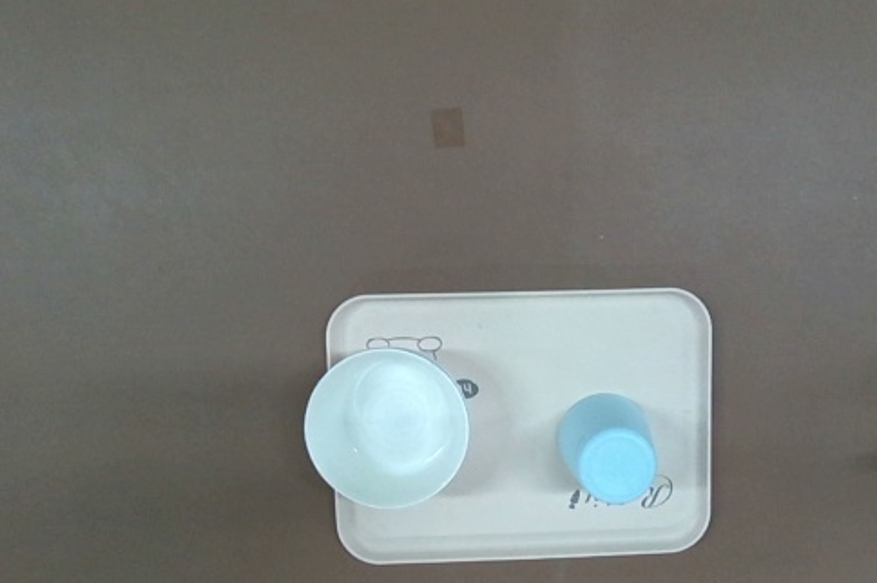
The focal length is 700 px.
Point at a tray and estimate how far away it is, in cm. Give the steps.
Pixel: (524, 353)
Edge pixels: (517, 292), (524, 558)
Size in the image = sqrt((524 - 517)^2 + (558 - 292)^2) = 266 px
Actual size ≈ 22.2 cm
Depth = focal length * actual size / size in the image = 700 * 22.2 / 266 = 58.4 cm
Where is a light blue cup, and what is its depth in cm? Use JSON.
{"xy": [604, 435], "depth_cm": 48.6}
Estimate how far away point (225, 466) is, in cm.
56.9
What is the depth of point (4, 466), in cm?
56.2
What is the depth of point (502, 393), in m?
0.571
